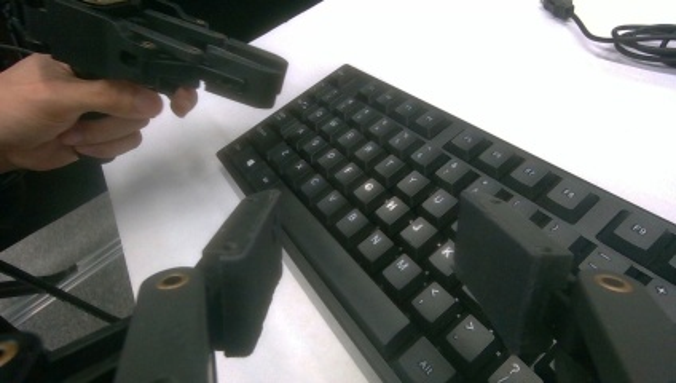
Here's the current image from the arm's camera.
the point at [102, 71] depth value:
0.18 m.
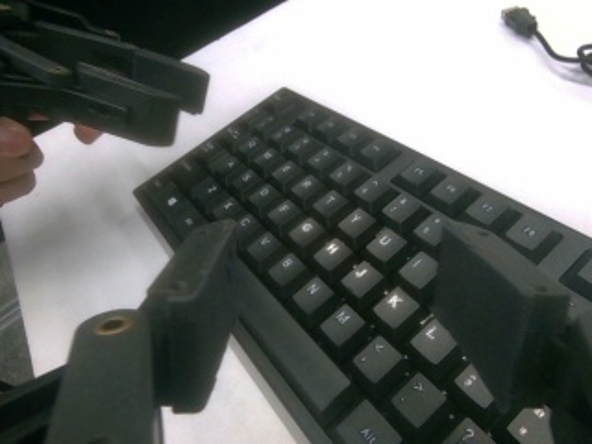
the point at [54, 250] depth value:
0.26 m.
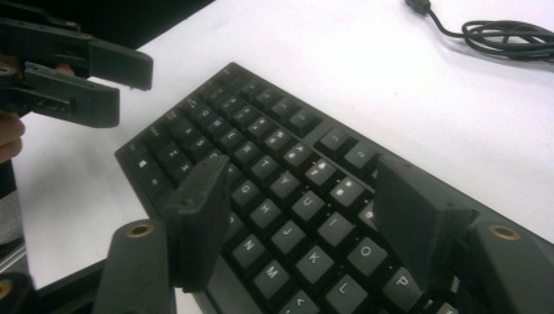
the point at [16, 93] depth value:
0.14 m.
